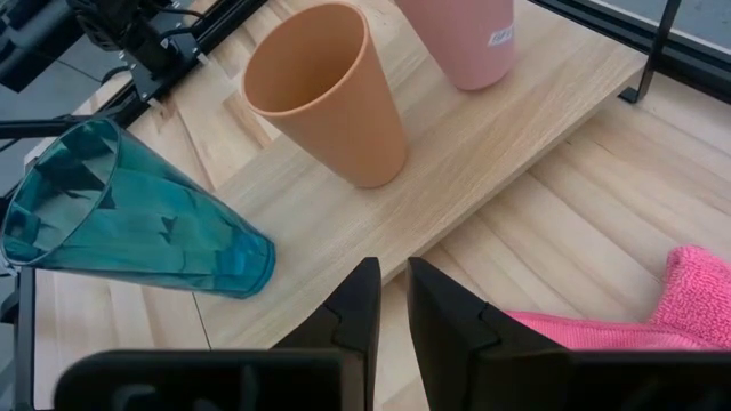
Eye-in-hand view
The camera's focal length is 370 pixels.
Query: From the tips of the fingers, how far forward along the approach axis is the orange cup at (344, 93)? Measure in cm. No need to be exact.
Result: roughly 12 centimeters
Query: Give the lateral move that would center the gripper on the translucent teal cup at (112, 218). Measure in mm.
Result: 141 millimeters to the left
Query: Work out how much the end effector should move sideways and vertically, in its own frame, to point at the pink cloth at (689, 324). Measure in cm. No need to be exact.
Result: 18 centimeters to the right; 8 centimeters down
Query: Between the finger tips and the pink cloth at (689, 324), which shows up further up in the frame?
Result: the finger tips
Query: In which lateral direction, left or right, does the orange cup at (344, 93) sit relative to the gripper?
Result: left
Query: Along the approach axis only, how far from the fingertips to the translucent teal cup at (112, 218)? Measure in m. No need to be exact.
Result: roughly 0.08 meters
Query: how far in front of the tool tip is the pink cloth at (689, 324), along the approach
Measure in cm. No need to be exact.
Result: roughly 8 centimeters
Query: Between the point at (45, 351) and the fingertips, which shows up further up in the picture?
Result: the fingertips
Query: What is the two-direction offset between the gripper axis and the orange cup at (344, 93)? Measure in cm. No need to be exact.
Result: 2 centimeters to the left; 4 centimeters up
